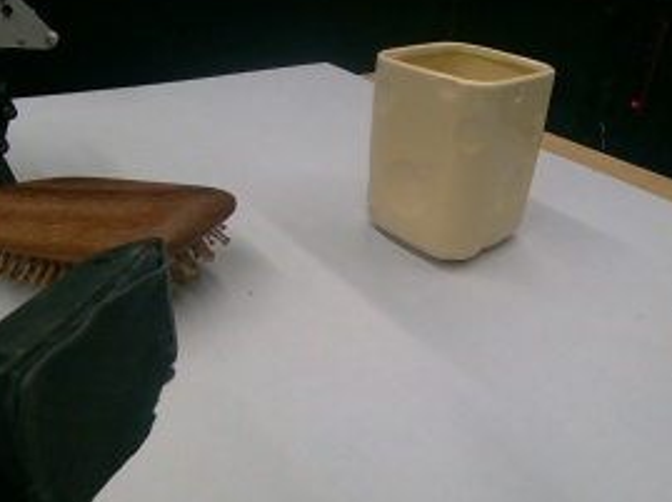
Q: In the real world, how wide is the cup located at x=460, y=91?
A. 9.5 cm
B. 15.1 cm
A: A
